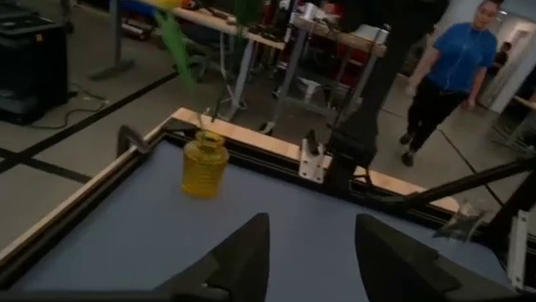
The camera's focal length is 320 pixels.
Q1. How far would my fingertips travel in a straight line to get to the yellow vase at (206, 156)? A rough figure will do. Answer in a sentence.
A1. The fingertips are 16 inches from the yellow vase at (206, 156).

